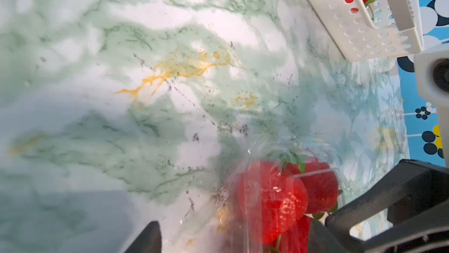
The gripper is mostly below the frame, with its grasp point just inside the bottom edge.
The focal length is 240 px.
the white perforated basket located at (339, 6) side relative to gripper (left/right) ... Right
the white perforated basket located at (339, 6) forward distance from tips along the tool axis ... 20 centimetres
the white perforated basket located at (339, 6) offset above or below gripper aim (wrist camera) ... 5 centimetres up
